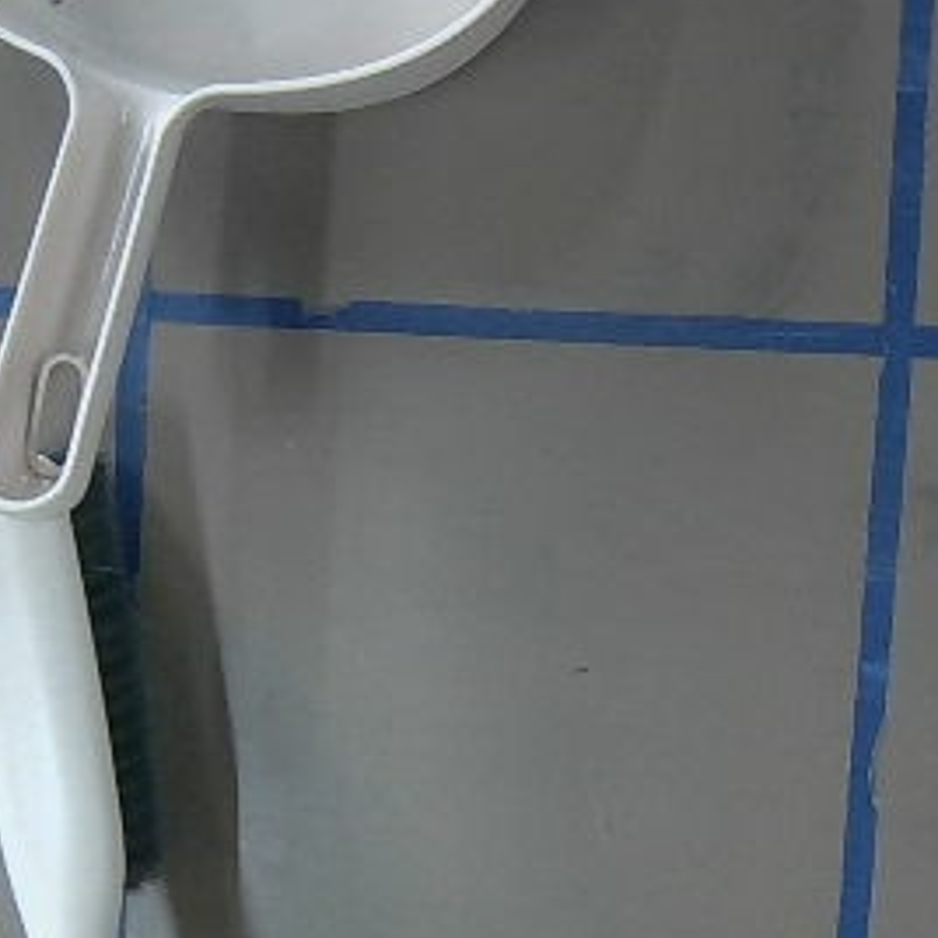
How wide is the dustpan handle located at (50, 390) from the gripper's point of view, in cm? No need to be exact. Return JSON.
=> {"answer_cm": 3}
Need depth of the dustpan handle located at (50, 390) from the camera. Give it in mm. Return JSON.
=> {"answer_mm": 454}
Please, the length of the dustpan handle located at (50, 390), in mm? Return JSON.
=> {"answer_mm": 124}
